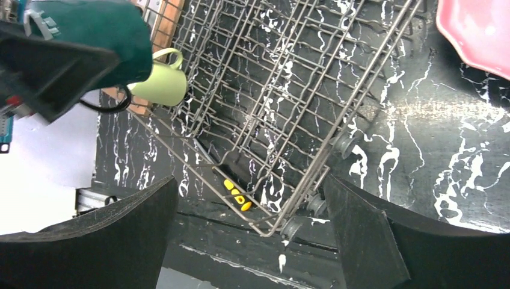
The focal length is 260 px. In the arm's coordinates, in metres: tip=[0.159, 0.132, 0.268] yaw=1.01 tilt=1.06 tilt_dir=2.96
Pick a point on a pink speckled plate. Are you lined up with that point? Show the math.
Pink speckled plate: pixel (471, 20)
Spot straight below the gripper: (350, 170)
Gap right in the picture: about 0.138 m
Gap up in the picture: about 0.153 m
Picture right, in the arm's axes = (cos(yaw), sin(yaw)) = (cos(1.01), sin(1.01)) = (0.532, 0.847)
Picture up, in the arm's axes = (-sin(yaw), cos(yaw)) = (-0.847, 0.532)
Move = gap right * picture right + gap up * picture up = 0.138 * (0.532, 0.847) + 0.153 * (-0.847, 0.532) = (-0.056, 0.198) m
New position = tip + move = (0.159, 0.132) + (-0.056, 0.198) = (0.103, 0.330) m
Distance to move = sqrt((-0.056)^2 + 0.198^2) = 0.206 m
Lined up (within 0.02 m)? 0.206 >= 0.02, so no
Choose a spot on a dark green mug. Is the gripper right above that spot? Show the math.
Dark green mug: pixel (98, 23)
Spot straight below the gripper: (350, 170)
Gap right in the picture: about -0.157 m
Gap up in the picture: about 0.140 m
Picture right, in the arm's axes = (cos(yaw), sin(yaw)) = (cos(1.01), sin(1.01)) = (0.532, 0.847)
Picture up, in the arm's axes = (-sin(yaw), cos(yaw)) = (-0.847, 0.532)
Move = gap right * picture right + gap up * picture up = -0.157 * (0.532, 0.847) + 0.140 * (-0.847, 0.532) = (-0.202, -0.058) m
New position = tip + move = (0.159, 0.132) + (-0.202, -0.058) = (-0.043, 0.074) m
Distance to move = sqrt((-0.202)^2 + (-0.058)^2) = 0.210 m
Lined up (within 0.02 m)? 0.210 >= 0.02, so no
